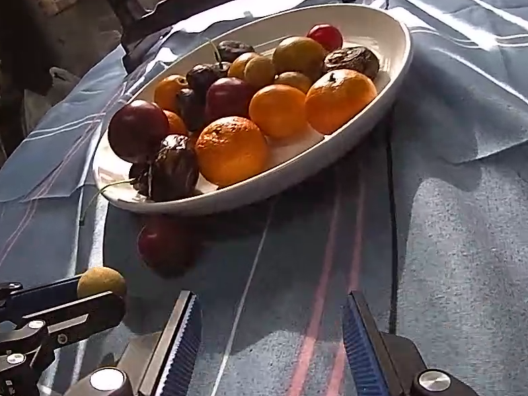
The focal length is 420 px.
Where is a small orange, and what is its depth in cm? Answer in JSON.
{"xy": [343, 93], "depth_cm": 22.3}
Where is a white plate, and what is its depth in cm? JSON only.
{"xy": [365, 26], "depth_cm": 31.6}
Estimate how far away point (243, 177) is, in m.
0.241
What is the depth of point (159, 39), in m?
0.667
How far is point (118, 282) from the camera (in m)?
0.199
